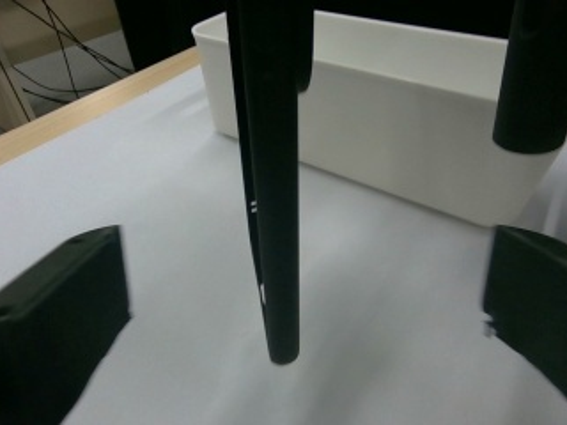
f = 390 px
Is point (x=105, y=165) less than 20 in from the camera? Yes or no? Yes.
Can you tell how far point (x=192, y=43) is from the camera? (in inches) Approx. 49 in.
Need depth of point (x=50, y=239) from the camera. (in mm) Approx. 266 mm.
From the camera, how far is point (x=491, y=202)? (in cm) Approx. 25 cm.
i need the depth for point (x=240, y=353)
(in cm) Approx. 21 cm.
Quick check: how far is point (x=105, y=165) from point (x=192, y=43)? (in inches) Approx. 42 in.
